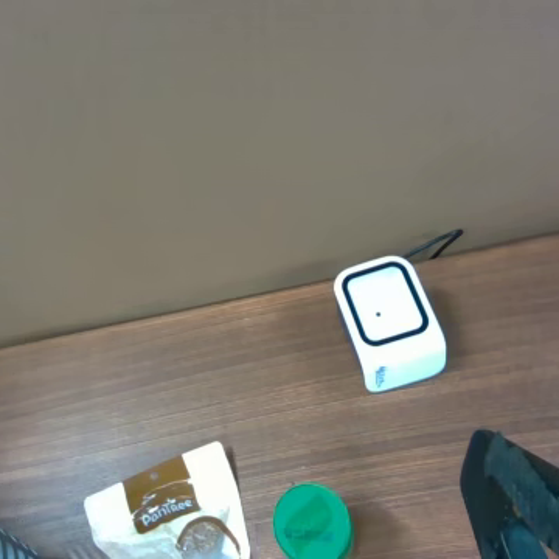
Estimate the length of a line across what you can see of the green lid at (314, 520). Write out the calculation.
Physical size ~ 6.6 cm
Endpoints: (272, 520), (351, 520)
Size in pixels = 351 - 272 = 79 px
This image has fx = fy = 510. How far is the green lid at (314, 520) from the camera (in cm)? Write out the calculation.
Distance = focal length * physical size / size in pixels = 510 * 6.6 / 79 = 42.6 cm
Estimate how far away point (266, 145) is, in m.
0.52
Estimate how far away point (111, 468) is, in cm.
59.6
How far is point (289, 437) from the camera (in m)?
0.56
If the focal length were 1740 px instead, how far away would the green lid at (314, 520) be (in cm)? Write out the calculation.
Distance = focal length * physical size / size in pixels = 1740 * 6.6 / 79 = 145.4 cm
